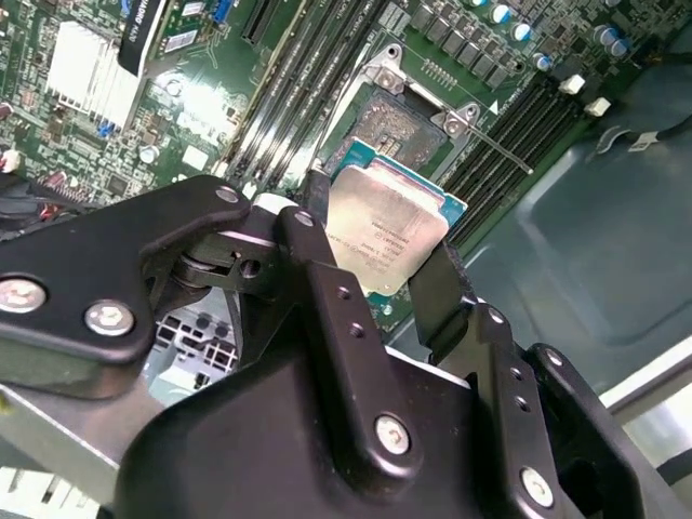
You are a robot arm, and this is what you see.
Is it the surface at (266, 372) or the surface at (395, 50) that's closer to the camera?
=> The surface at (266, 372)
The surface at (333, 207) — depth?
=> 14.2 centimeters
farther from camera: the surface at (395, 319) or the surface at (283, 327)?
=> The surface at (395, 319)
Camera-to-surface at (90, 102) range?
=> 24.2 centimeters
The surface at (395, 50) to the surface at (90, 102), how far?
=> 17.4 centimeters
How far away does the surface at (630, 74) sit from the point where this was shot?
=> 23.3 centimeters
